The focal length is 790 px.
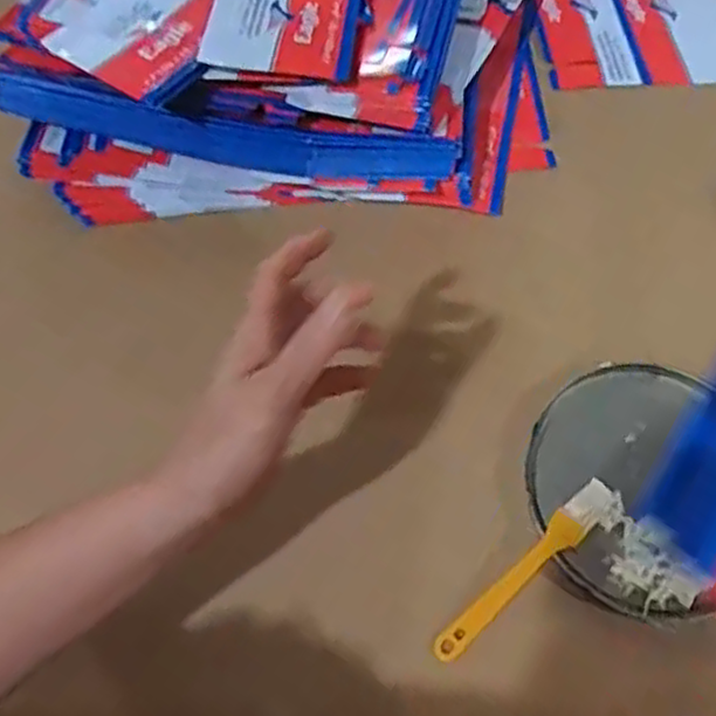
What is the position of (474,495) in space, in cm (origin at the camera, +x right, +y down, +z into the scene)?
(7.9, 8.9, 53.7)

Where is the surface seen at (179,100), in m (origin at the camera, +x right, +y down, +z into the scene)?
(-0.128, -0.187, 0.569)

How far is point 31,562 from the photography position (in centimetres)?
38.2

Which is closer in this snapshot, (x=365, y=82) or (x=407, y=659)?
(x=407, y=659)

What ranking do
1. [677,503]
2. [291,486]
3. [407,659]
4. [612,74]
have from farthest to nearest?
[612,74] → [291,486] → [407,659] → [677,503]

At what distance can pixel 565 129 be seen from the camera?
2.238 ft

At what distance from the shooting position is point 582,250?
61.9 cm

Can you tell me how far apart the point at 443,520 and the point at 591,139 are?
365 millimetres

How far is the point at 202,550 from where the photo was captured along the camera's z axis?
527mm

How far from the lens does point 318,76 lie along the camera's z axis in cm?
54.7

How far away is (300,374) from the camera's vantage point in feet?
1.20

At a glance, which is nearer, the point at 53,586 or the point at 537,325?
the point at 53,586

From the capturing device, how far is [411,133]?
1.891 feet

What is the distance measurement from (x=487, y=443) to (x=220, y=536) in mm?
181

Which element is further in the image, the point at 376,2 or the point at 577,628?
the point at 376,2

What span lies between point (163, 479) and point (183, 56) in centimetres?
33.3

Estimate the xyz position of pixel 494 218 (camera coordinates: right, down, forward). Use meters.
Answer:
(0.114, -0.117, 0.641)

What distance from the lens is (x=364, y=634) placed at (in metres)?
0.51

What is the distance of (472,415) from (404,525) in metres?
0.09

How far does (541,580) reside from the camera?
509mm

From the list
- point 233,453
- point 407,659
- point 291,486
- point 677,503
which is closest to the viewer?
point 677,503

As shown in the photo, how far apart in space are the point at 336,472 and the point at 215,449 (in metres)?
0.20

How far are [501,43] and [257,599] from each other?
531mm
